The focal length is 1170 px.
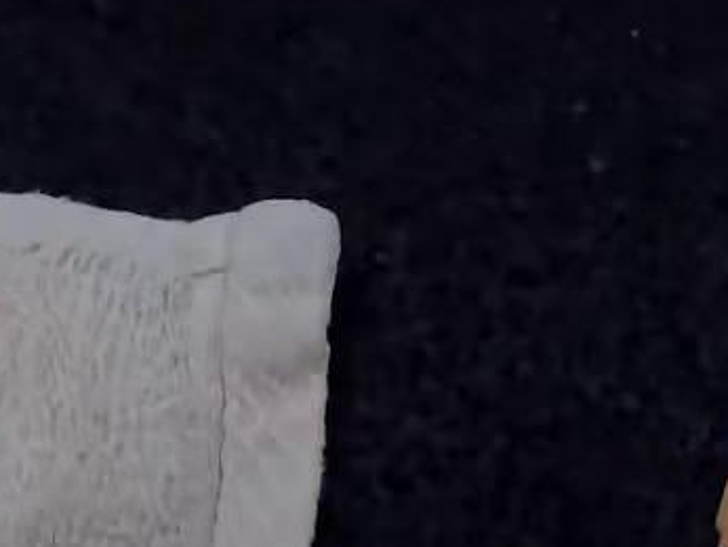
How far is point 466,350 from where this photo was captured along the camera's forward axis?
15.2cm

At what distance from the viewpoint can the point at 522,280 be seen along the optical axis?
0.155 m

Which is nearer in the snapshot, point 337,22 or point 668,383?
point 668,383

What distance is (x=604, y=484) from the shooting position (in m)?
0.144

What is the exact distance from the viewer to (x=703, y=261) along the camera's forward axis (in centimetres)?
15.6

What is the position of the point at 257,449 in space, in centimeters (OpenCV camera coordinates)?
(-1.3, 2.1, 14.0)

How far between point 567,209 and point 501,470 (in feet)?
0.125

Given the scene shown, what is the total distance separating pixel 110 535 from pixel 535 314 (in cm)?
6.2

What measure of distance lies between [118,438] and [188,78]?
2.23 inches

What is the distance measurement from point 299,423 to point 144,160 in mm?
47

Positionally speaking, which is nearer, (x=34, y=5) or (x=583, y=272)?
(x=583, y=272)

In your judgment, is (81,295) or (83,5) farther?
(83,5)

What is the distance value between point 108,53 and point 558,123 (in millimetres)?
68

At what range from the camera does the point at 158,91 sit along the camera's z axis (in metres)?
0.169

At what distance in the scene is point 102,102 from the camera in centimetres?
16.8

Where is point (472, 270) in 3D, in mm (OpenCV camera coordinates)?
(15, 0, 156)

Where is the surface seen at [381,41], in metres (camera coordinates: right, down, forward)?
(0.003, -0.034, 0.171)

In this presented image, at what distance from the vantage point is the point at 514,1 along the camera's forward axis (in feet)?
0.569

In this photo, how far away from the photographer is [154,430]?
0.465 ft

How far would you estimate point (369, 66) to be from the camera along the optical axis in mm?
169

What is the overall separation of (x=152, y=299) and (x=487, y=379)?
44 mm
